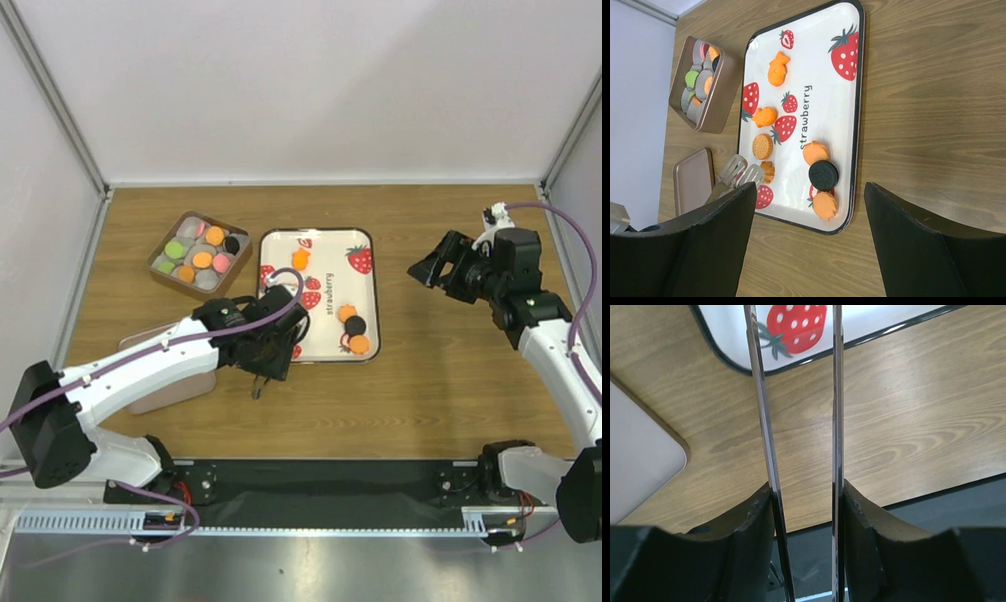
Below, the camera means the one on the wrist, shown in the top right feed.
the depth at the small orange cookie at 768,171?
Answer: roughly 437 mm
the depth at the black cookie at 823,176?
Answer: roughly 351 mm
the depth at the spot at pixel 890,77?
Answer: roughly 324 mm
